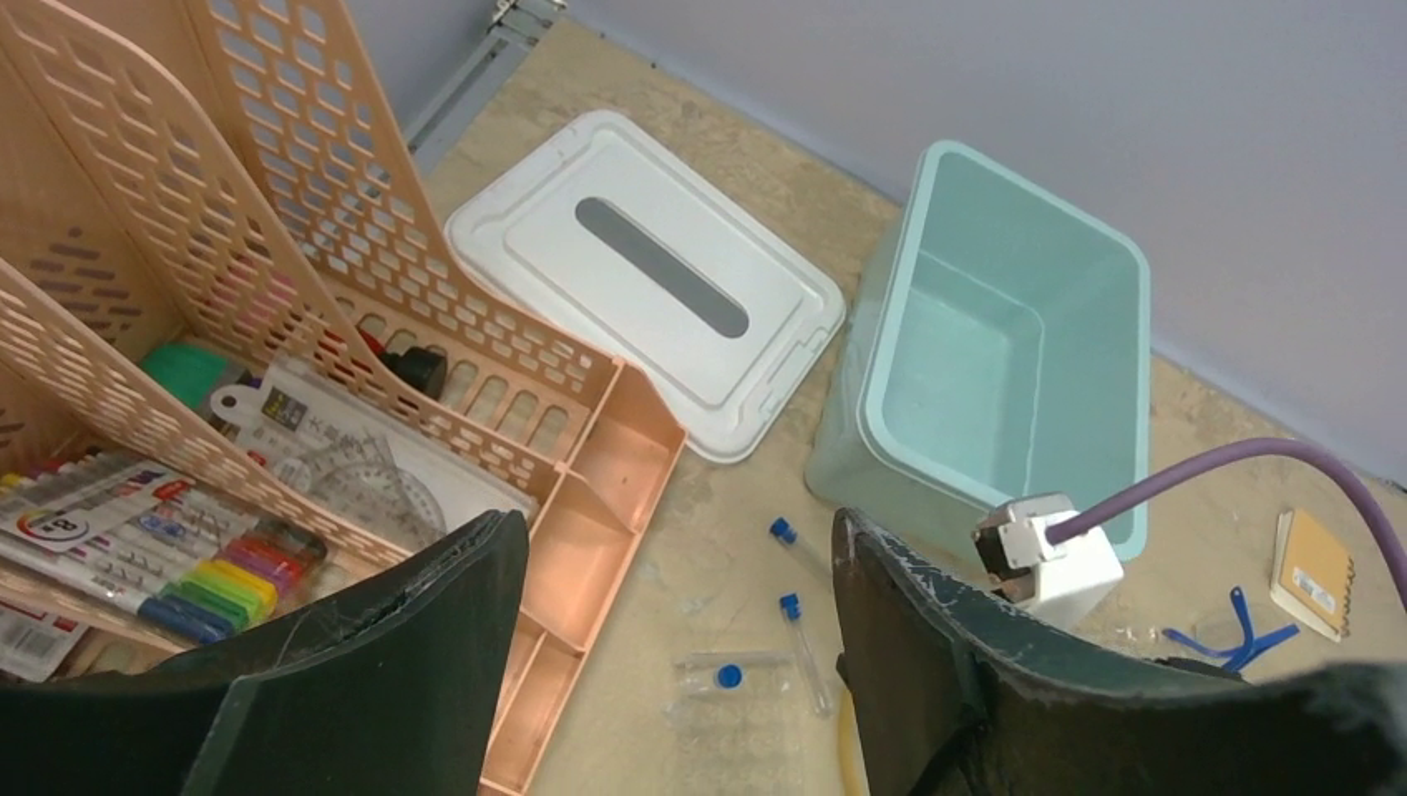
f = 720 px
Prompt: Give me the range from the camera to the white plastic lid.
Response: 57.3 cm

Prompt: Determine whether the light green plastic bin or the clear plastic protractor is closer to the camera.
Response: The clear plastic protractor

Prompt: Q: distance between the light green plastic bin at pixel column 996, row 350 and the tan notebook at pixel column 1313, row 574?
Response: 38.8 cm

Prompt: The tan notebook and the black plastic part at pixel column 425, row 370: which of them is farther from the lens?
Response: The tan notebook

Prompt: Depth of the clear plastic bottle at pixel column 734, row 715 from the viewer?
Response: 47.5 cm

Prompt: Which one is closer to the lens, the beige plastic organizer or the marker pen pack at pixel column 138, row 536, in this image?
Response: The beige plastic organizer

